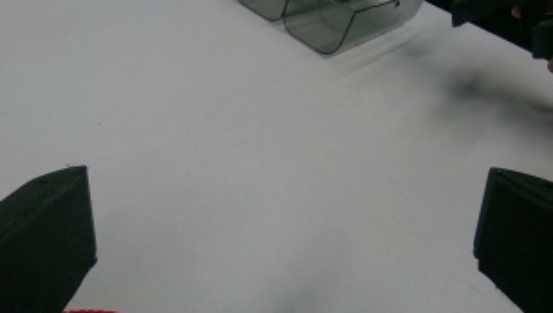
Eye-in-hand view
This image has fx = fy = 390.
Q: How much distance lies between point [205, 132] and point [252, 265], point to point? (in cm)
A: 8.7 centimetres
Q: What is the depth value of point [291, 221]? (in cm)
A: 20.3 centimetres
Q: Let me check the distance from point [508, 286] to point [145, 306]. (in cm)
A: 12.2 centimetres
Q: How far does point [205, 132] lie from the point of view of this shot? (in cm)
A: 22.9 centimetres
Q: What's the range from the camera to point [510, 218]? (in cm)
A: 8.2 centimetres
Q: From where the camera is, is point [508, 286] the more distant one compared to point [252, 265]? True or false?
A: false
